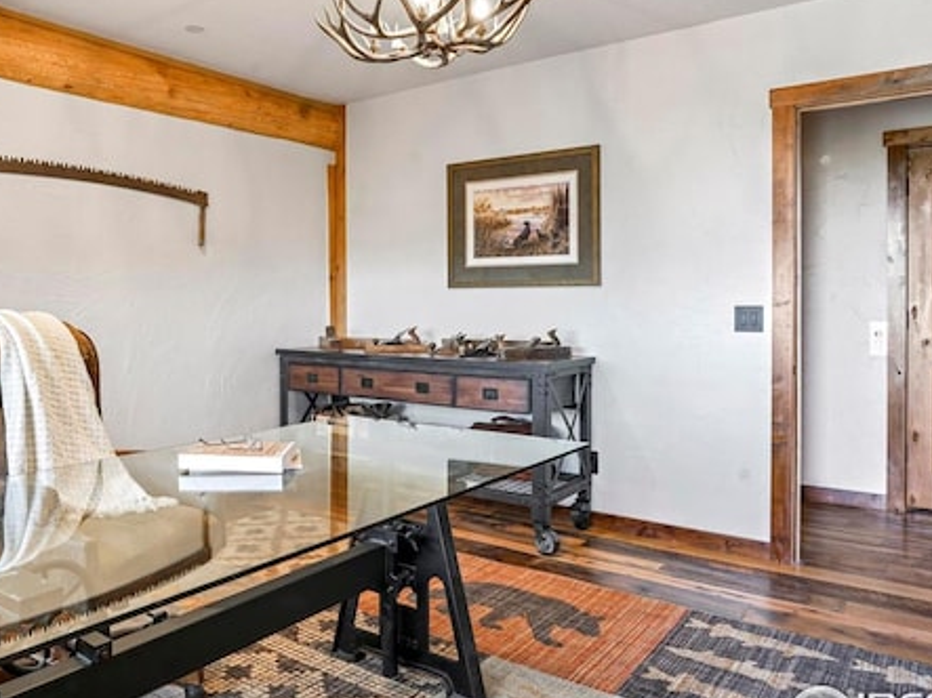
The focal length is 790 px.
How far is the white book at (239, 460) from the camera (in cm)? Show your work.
Edges: (177, 458), (299, 457)
Actual span ~ 32.9 cm
Span in pixels = sqrt((299 - 177)**2 + (458 - 457)**2) = 122 px
Distance = focal length * actual span / span in pixels = 790 * 32.9 / 122 = 213.0 cm
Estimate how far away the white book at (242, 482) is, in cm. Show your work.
Edges: (177, 482), (290, 482)
Actual span ~ 28.3 cm
Span in pixels = 290 - 177 = 113 px
Distance = focal length * actual span / span in pixels = 790 * 28.3 / 113 = 197.8 cm
